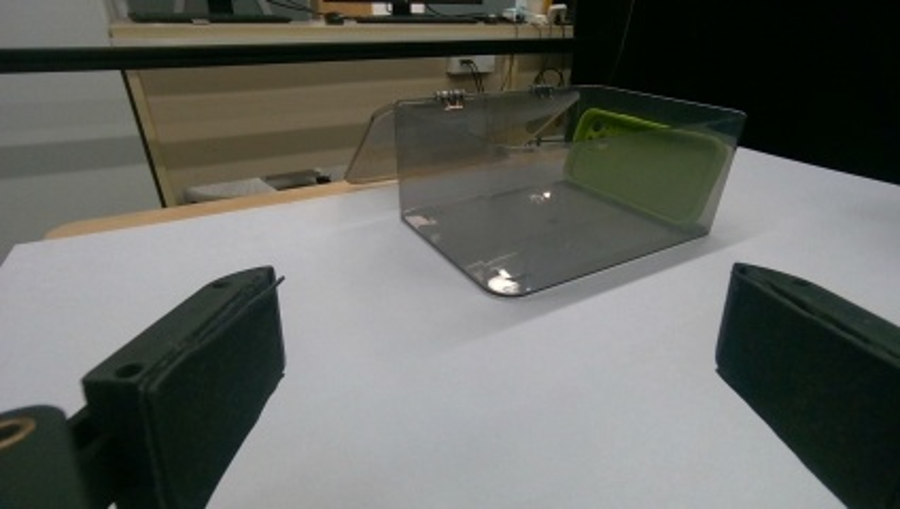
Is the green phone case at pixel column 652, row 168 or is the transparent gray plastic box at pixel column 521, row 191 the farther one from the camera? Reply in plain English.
The green phone case is the more distant one.
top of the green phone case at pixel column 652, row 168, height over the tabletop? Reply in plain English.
It reaches 3.8 inches.
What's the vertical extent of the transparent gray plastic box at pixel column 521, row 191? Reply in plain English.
It's 3.8 inches tall.
